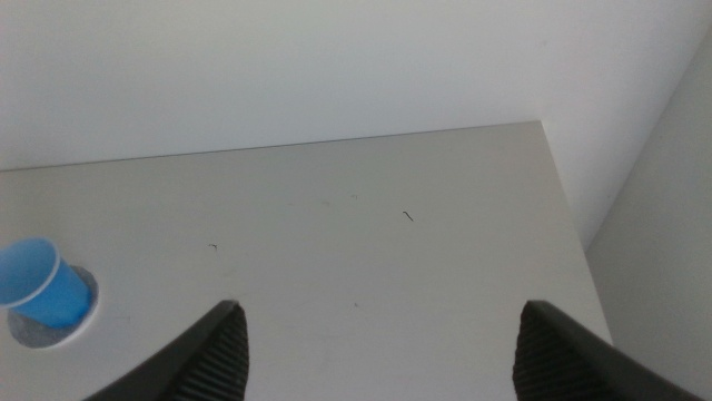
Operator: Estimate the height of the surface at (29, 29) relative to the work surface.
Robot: 18.8 cm
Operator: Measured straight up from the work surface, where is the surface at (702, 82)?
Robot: 7.6 cm
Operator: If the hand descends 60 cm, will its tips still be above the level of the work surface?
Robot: no
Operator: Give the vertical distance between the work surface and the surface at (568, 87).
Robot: 5.4 cm
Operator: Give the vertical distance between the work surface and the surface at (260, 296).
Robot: 0.0 cm
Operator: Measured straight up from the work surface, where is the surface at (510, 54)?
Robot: 10.9 cm
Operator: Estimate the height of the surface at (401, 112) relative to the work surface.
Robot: 3.8 cm
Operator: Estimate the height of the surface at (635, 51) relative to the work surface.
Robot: 9.8 cm
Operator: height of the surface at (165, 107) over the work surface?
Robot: 7.8 cm
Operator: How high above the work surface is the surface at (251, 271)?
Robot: 0.0 cm
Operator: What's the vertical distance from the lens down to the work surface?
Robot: 46.6 cm
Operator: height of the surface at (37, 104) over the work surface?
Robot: 9.8 cm
